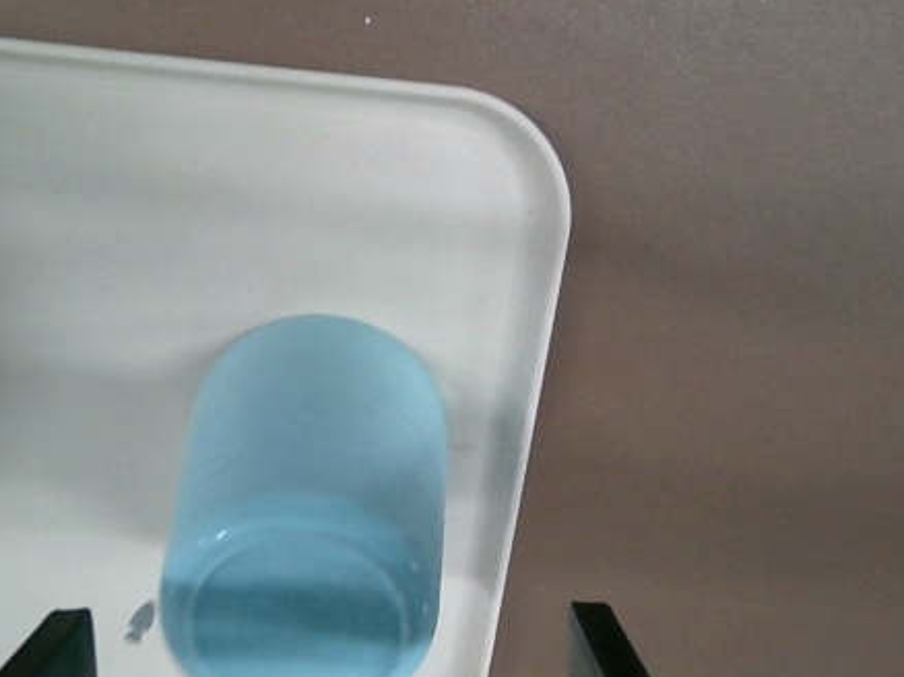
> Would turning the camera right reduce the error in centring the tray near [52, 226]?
no
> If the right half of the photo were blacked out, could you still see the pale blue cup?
yes
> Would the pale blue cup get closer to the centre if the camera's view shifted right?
no
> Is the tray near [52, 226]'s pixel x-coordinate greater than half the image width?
no
